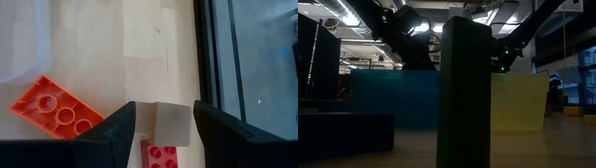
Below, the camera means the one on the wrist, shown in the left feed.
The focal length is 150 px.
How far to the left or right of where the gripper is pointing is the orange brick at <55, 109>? left 3.1 in
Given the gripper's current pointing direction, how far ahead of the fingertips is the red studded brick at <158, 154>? 0.6 in
